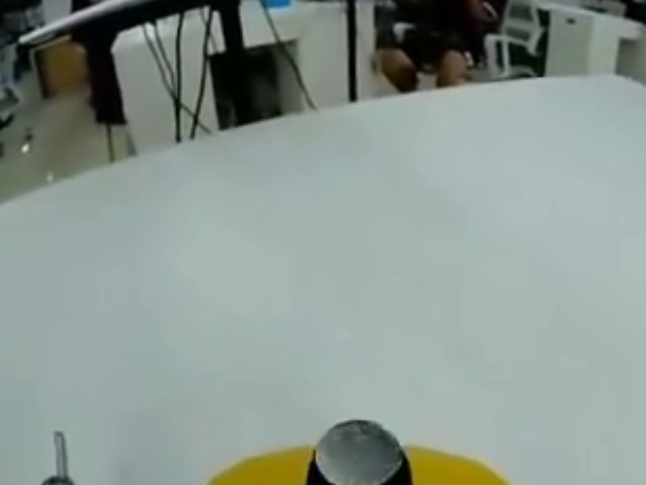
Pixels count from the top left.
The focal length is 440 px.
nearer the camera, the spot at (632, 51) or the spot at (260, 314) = The spot at (260, 314)
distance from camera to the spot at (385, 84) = 2045 mm
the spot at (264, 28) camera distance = 1749 mm
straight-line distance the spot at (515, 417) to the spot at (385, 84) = 2073 mm
